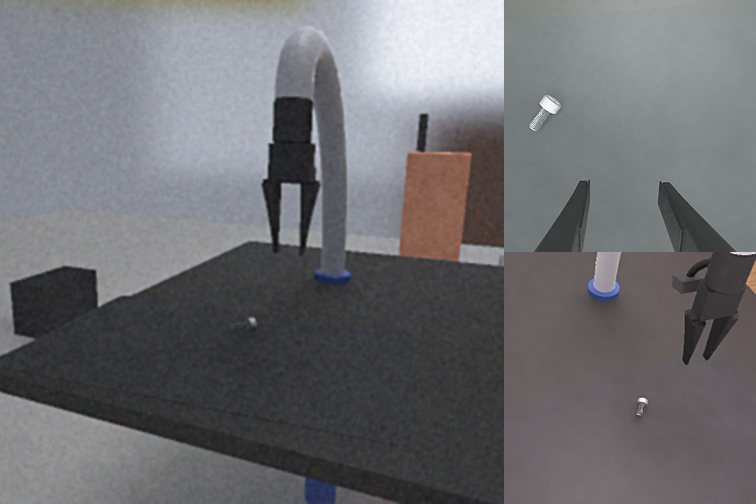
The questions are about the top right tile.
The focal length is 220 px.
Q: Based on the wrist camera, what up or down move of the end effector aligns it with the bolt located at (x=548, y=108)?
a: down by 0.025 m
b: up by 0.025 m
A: b
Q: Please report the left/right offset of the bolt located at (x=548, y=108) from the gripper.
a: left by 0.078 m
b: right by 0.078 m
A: a
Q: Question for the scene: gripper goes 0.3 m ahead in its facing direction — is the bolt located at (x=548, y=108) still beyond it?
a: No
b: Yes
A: a
